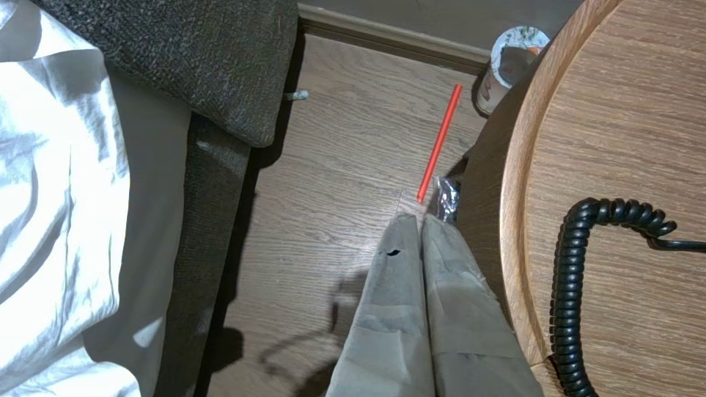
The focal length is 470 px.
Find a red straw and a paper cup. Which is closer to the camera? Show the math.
Red straw: pixel (440, 141), depth ≈ 90.6 cm
Paper cup: pixel (508, 64), depth ≈ 71.5 cm
Compare the depths: 71.5 < 90.6
Answer: paper cup
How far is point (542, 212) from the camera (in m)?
0.29
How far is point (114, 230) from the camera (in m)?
0.35
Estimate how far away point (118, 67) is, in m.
0.34
